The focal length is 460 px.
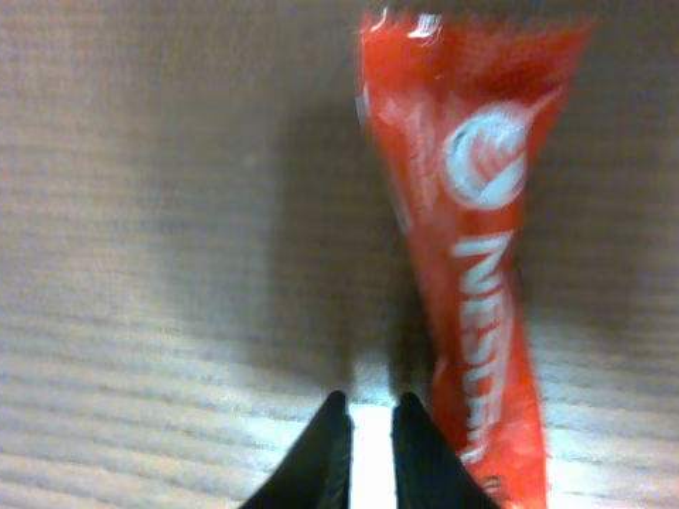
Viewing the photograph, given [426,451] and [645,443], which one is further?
[645,443]

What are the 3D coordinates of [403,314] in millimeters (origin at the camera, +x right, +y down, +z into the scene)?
(14, 13, 97)

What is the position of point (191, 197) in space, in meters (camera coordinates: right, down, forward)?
(-0.031, -0.012, 0.100)

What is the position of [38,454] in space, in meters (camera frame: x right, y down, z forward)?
(-0.078, 0.052, 0.123)

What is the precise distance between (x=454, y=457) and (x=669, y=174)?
0.216 ft

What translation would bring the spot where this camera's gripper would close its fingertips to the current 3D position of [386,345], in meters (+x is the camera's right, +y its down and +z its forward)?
(0.005, -0.014, 0.005)

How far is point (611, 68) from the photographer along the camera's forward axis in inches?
3.15

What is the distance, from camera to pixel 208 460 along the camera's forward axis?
0.376ft

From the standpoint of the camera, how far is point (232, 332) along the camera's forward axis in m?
0.105

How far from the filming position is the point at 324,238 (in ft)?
0.317

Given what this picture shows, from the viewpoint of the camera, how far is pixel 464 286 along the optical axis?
0.085 metres

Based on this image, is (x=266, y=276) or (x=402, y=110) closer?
(x=402, y=110)

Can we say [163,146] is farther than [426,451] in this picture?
Yes

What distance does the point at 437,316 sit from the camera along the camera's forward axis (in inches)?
3.55

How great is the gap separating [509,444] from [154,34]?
0.362ft

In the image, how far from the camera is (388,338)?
0.099m

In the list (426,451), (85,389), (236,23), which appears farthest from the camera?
(85,389)

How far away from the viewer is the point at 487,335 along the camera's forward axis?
0.286ft

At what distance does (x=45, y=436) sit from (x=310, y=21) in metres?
0.119

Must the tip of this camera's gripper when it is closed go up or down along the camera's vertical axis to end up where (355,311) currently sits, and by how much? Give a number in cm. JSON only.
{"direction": "up", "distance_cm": 2.2}

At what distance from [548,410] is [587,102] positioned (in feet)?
0.210

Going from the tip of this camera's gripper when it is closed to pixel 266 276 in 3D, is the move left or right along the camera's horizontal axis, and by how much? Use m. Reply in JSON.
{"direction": "left", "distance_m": 0.021}

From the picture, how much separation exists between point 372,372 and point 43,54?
9.6 centimetres

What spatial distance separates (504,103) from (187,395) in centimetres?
9.4

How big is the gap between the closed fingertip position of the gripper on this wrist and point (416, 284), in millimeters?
30

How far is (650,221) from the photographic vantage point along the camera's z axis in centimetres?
8.5

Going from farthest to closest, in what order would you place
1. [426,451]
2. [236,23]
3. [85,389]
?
1. [85,389]
2. [236,23]
3. [426,451]
